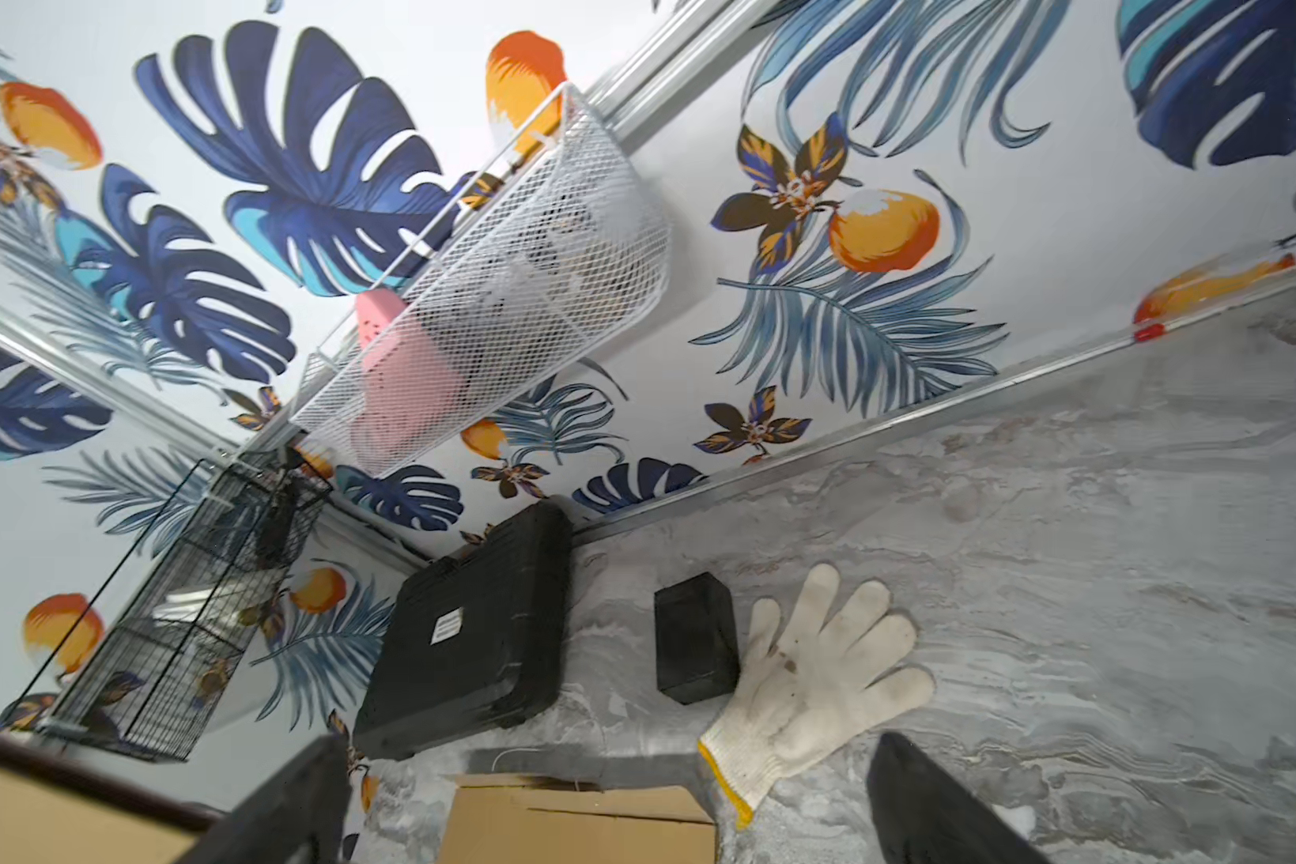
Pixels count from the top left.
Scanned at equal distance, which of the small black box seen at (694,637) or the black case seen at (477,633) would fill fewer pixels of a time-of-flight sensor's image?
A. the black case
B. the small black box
B
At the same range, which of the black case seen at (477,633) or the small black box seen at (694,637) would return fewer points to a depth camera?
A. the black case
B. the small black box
B
